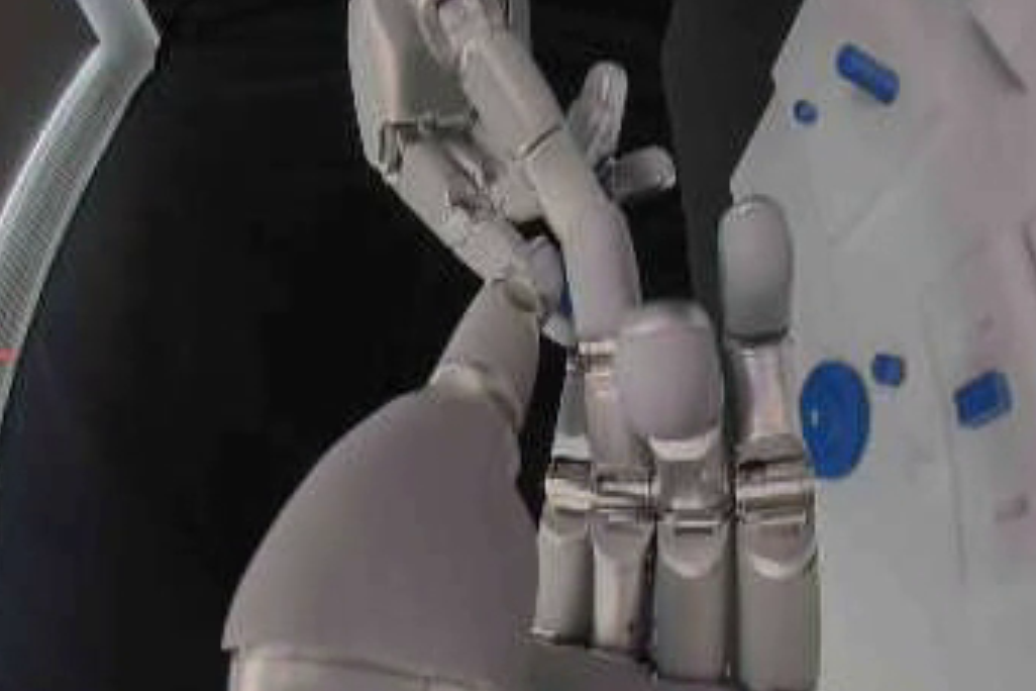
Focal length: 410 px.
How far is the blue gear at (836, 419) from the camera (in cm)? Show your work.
True size ~ 5.6 cm
Endpoints: (836, 362), (836, 480)
Size in pixels = 480 - 362 = 118 px
Depth = focal length * true size / size in pixels = 410 * 5.6 / 118 = 19.5 cm
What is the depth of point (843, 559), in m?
0.192
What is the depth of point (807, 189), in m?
0.236
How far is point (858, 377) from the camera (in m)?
0.190
